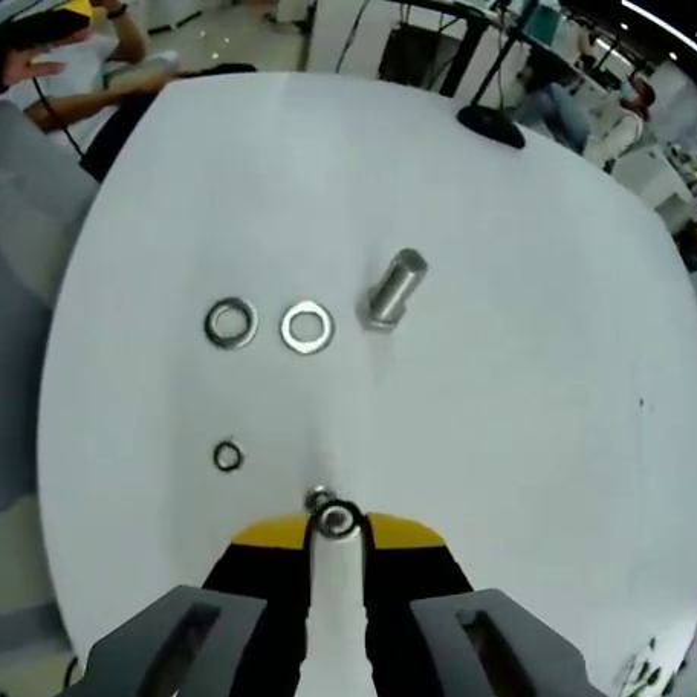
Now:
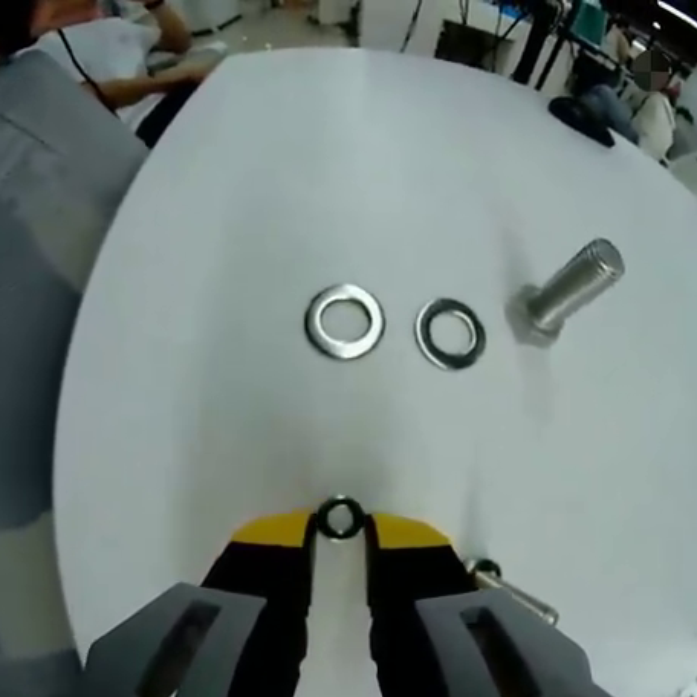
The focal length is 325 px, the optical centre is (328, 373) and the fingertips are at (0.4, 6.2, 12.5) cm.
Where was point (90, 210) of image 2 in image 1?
[55, 235]
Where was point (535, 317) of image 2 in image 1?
[376, 309]
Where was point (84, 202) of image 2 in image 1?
[50, 229]
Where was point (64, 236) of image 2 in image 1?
[34, 259]
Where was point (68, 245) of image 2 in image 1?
[37, 266]
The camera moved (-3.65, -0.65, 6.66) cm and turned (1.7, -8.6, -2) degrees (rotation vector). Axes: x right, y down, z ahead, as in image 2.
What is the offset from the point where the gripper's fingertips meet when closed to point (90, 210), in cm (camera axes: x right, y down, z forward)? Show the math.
In image 1: (55, 235)
Lens distortion: too large to triangulate
Depth by eye ≈ 16.5 cm
Right of the camera ≈ -17.1 cm
Down from the camera ≈ -11.8 cm
Offset = (right, down, depth) − fingertips = (-17.1, -11.8, 16.5) − (0.4, 6.2, 12.5) = (-17.5, -18.0, 4.0) cm
Between the fingers? no
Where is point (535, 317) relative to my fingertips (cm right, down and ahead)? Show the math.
In image 1: (376, 309)
Lens distortion: too large to triangulate
Depth by eye ≈ 13.1 cm
Right of the camera ≈ 9.9 cm
Down from the camera ≈ -2.7 cm
Offset = (right, down, depth) − fingertips = (9.9, -2.7, 13.1) − (0.4, 6.2, 12.5) = (9.5, -8.9, 0.6) cm
Between the fingers? no
